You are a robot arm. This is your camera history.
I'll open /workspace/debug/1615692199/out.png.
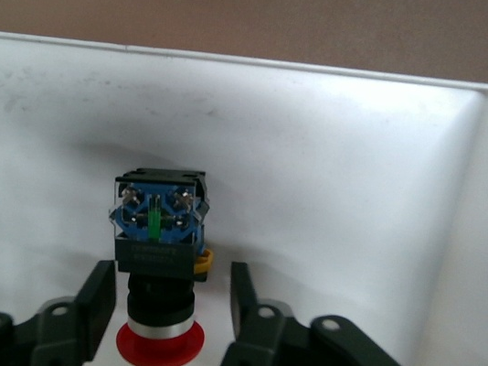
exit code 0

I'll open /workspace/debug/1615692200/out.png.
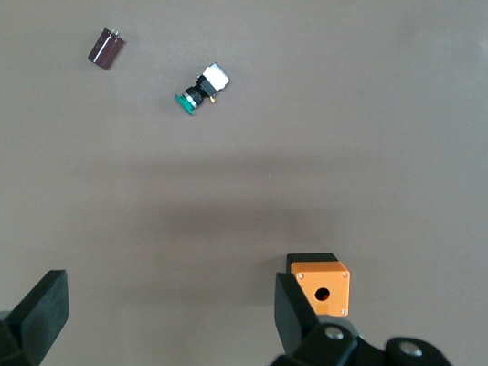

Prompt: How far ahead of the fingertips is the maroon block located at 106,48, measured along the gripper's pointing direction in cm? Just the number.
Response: 36.1

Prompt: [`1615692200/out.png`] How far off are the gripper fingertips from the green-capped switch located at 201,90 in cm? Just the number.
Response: 37.6

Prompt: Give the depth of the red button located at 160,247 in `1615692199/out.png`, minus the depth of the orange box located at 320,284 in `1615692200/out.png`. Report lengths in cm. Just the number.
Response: -37.6

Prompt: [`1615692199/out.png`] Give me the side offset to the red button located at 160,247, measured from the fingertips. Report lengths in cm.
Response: 0.4 left

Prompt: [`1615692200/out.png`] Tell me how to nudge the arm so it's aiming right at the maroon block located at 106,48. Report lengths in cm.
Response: 11.6 left; 16.5 up

